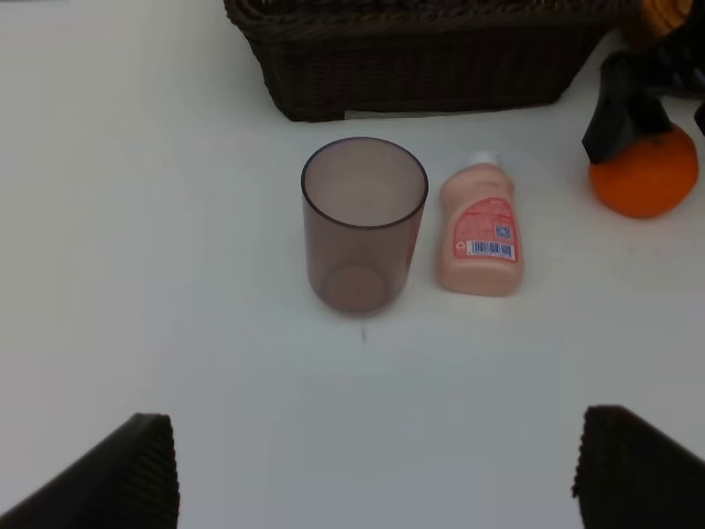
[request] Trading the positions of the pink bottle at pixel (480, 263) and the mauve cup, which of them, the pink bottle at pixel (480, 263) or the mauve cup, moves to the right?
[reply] the mauve cup
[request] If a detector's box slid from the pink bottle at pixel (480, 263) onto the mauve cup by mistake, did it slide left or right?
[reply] left
